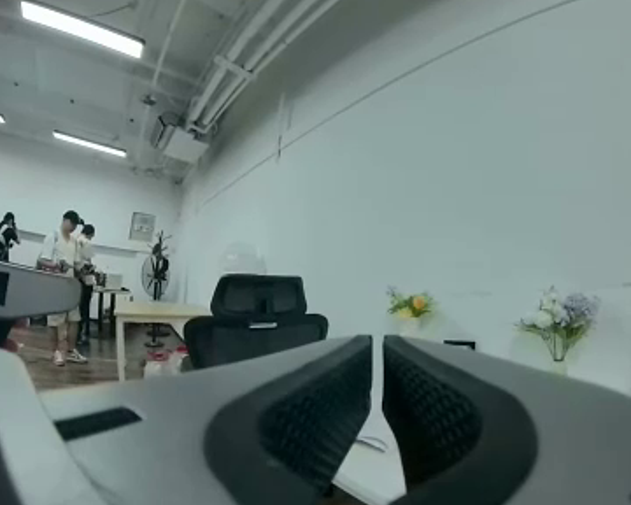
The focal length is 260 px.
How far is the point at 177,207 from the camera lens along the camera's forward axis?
5875 millimetres

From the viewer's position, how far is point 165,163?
518.9 centimetres

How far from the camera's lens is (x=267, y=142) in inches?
94.12

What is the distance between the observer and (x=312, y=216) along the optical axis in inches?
65.27

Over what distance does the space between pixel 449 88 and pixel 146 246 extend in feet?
20.41

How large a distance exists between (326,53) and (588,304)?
233.3 cm

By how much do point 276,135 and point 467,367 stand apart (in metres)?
2.47

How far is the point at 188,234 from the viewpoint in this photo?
15.337ft

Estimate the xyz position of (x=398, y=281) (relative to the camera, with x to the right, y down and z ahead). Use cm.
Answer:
(34.8, 13.0, 109.8)

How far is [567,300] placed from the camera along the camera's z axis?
0.49 meters

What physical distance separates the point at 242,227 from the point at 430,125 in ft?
6.57

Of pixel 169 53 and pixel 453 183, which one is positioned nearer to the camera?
pixel 453 183

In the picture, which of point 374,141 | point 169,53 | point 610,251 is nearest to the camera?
point 610,251

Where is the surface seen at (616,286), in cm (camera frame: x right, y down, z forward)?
(82.3, 14.5, 46.2)

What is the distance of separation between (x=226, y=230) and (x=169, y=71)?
7.391 feet

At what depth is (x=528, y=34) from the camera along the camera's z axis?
0.62m

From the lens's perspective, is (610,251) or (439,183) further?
(439,183)

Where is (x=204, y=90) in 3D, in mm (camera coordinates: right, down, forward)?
(-1195, -1562, 2352)

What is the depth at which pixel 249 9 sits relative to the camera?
1.71m

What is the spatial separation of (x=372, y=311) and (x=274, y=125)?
77.17 inches

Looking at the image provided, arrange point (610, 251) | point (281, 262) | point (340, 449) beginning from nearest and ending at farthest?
point (340, 449), point (610, 251), point (281, 262)

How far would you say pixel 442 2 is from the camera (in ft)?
3.13
